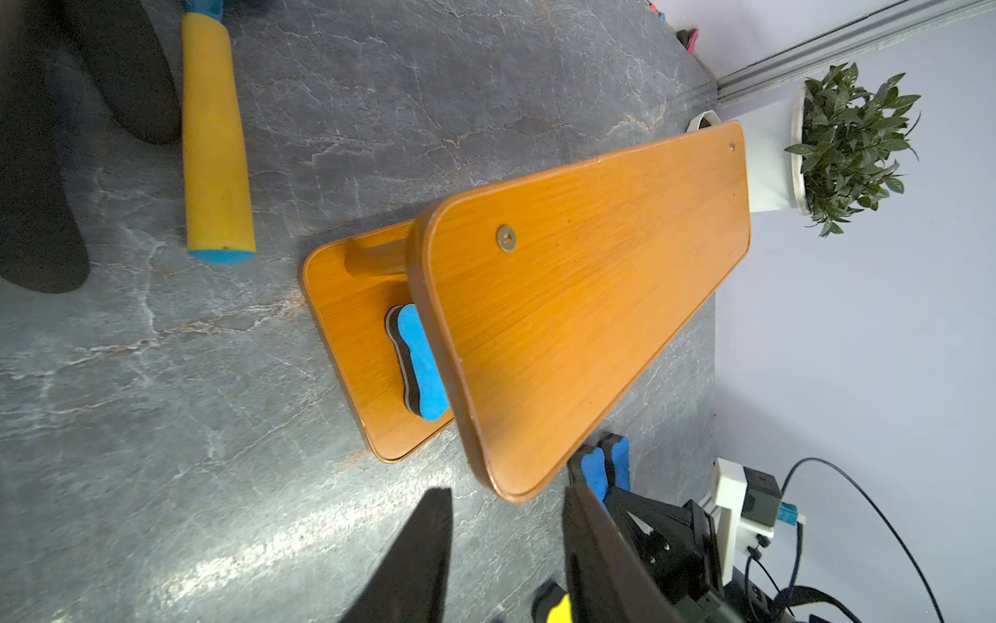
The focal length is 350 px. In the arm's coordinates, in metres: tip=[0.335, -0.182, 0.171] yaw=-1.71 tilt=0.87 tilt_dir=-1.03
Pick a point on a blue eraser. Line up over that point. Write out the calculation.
Blue eraser: pixel (427, 401)
Going straight down, the gripper lands at: (467, 485)
Error right in the picture ~ 0.049 m, ignoring height (the point only appears left of the landing spot because of the viewpoint)
Error up in the picture ~ 0.000 m
Picture right, in the arm's axes = (cos(yaw), sin(yaw)) = (cos(-1.71), sin(-1.71)) = (-0.139, -0.990)
Picture up, in the arm's axes = (-sin(yaw), cos(yaw)) = (0.990, -0.139)
Move = error right * picture right + error up * picture up = 0.049 * (-0.139, -0.990) + 0.000 * (0.990, -0.139) = (-0.007, -0.049) m
Goal = tip + move = (0.335, -0.182) + (-0.007, -0.049) = (0.328, -0.231) m
Distance to move = sqrt((-0.007)**2 + (-0.049)**2) = 0.049 m
Lined up before moving (within 0.02 m)? 0.049 >= 0.02, so no
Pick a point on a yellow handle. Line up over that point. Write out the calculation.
Yellow handle: pixel (216, 170)
Going straight down, the gripper lands at: (467, 485)
Error right in the picture ~ -0.055 m
Error up in the picture ~ 0.109 m
Picture right, in the arm's axes = (cos(yaw), sin(yaw)) = (cos(-1.71), sin(-1.71)) = (-0.139, -0.990)
Picture up, in the arm's axes = (-sin(yaw), cos(yaw)) = (0.990, -0.139)
Move = error right * picture right + error up * picture up = -0.055 * (-0.139, -0.990) + 0.109 * (0.990, -0.139) = (0.116, 0.039) m
Goal = tip + move = (0.335, -0.182) + (0.116, 0.039) = (0.451, -0.143) m
Distance to move = sqrt(0.116**2 + 0.039**2) = 0.122 m
Lined up before moving (within 0.02 m)? 0.122 >= 0.02, so no
